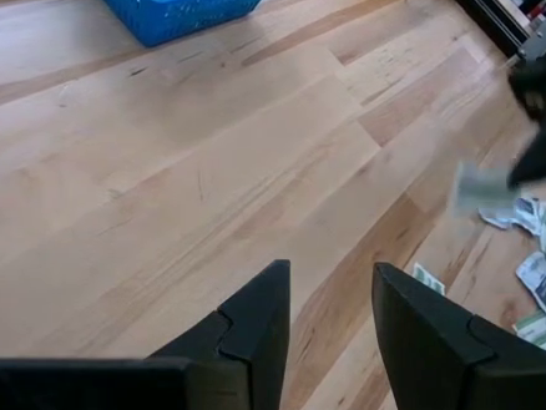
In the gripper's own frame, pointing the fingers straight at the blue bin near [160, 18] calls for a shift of 11 centimetres left and 9 centimetres up.
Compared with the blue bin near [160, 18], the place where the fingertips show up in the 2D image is lower.
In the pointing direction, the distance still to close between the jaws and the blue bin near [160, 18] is 22 centimetres.
